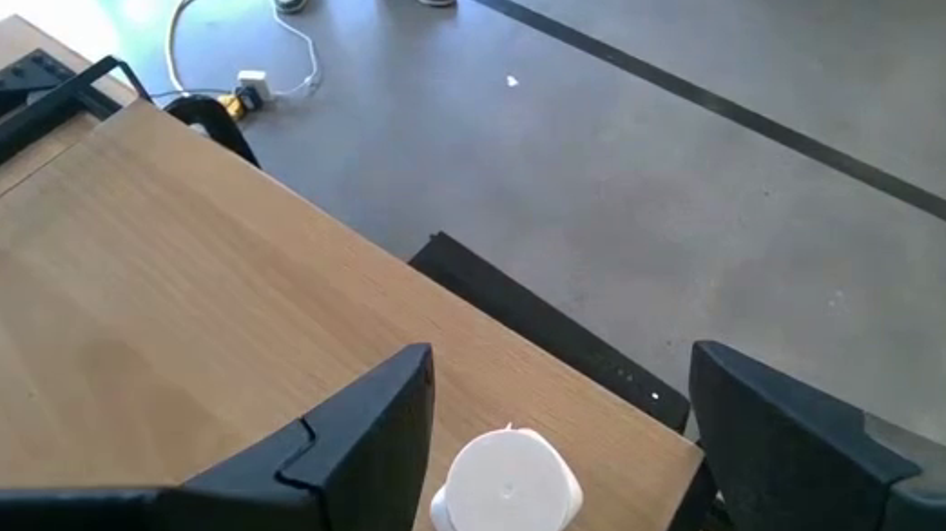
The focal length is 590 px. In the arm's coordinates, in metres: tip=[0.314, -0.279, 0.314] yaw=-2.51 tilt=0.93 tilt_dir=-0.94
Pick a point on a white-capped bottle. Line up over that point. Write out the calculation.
White-capped bottle: pixel (504, 493)
Going straight down, the gripper lands at: (550, 478)
Offset right in the picture ≈ -0.014 m
Offset up in the picture ≈ -0.004 m
Picture right, in the arm's axes = (cos(yaw), sin(yaw)) = (cos(-2.51), sin(-2.51)) = (-0.807, -0.590)
Picture up, in the arm's axes = (-sin(yaw), cos(yaw)) = (0.590, -0.807)
Move = offset right × picture right + offset up × picture up = -0.014 × (-0.807, -0.590) + (-0.004) × (0.590, -0.807) = (0.009, 0.011) m
Goal = tip + move = (0.314, -0.279) + (0.009, 0.011) = (0.323, -0.268) m
Length of the move = √(0.009² + 0.011²) = 0.014 m
Lined up before moving (within 0.02 m)? 0.014 < 0.02, so yes
